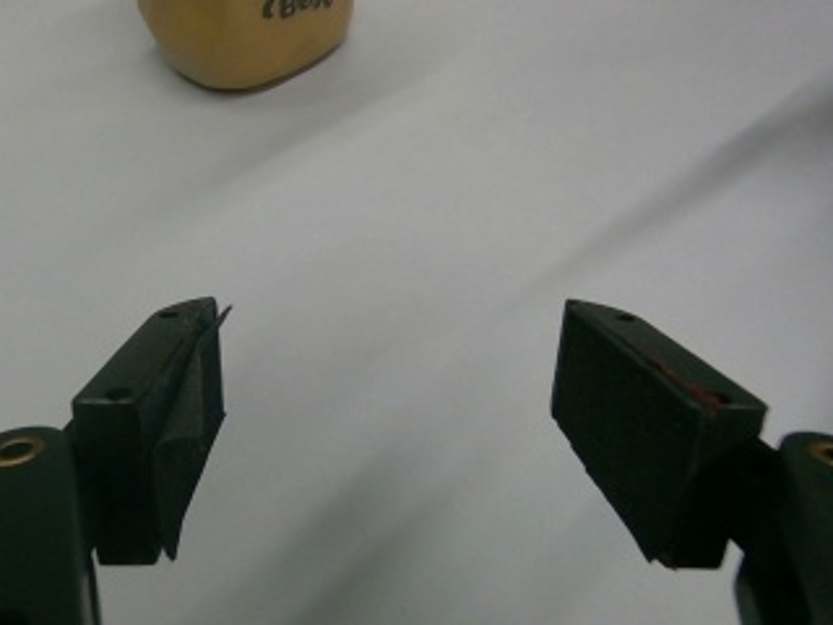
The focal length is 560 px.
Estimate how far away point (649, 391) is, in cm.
7.5
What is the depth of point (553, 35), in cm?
24.7
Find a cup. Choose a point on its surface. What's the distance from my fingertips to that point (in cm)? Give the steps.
Where the fingertips would meet: pixel (385, 343), depth ≈ 11.2 cm
Cup: pixel (243, 40), depth ≈ 19.8 cm
Forward = object depth - fingertip depth = 19.8 - 11.2 = 8.6 cm
Right of the fingertips ≈ -4.3 cm
Down from the fingertips ≈ -10.3 cm
Distance = √(forward² + right² + down²) = √(8.6² + (-4.3)² + (-10.3)²) = 14.1 cm
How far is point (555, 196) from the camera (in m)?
0.193
